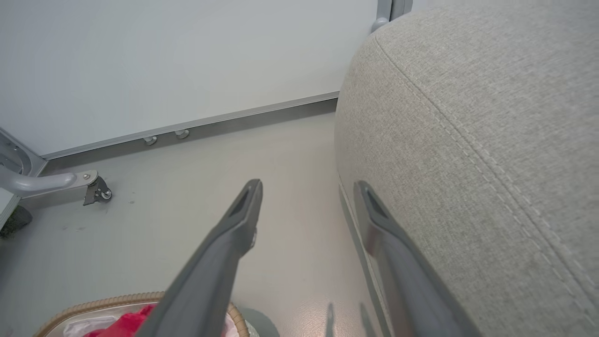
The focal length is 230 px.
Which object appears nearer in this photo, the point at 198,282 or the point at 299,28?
the point at 198,282

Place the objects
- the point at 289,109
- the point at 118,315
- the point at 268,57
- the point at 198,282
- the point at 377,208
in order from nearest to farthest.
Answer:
the point at 198,282, the point at 377,208, the point at 118,315, the point at 268,57, the point at 289,109

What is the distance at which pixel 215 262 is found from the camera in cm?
6.9

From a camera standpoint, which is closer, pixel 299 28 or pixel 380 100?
pixel 380 100

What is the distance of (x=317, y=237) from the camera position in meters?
0.457

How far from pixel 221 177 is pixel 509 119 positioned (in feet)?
1.845

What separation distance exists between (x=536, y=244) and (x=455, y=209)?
0.040 m

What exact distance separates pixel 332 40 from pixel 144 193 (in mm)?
603

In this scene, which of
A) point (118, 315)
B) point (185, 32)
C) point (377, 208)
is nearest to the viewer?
point (377, 208)

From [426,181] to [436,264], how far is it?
0.180ft

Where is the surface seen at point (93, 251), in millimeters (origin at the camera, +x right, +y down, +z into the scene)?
(-471, 191, 506)

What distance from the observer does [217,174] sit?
59.6 cm

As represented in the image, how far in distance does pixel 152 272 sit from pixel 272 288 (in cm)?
25.7

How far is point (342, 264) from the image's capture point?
42.1 cm

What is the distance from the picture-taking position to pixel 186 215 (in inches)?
20.95

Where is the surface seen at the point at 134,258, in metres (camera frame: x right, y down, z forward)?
(-0.354, 0.194, 0.483)

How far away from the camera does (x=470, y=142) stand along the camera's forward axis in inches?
5.57

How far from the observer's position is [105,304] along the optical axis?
282 millimetres

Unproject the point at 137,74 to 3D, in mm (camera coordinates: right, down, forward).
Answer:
(-364, -212, 504)

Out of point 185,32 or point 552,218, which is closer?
point 552,218

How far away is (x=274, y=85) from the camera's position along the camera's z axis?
58.2 centimetres

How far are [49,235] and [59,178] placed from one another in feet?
0.501

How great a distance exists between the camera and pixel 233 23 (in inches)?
18.08
